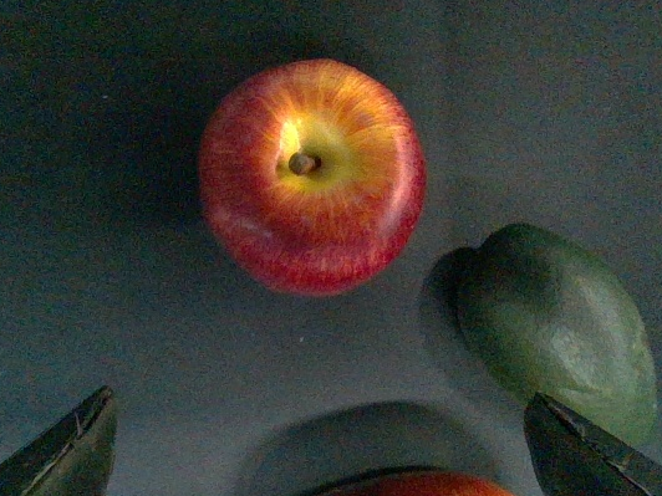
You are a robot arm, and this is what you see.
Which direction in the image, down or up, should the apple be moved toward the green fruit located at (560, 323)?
Down
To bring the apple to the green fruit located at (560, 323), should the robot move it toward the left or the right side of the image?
Right
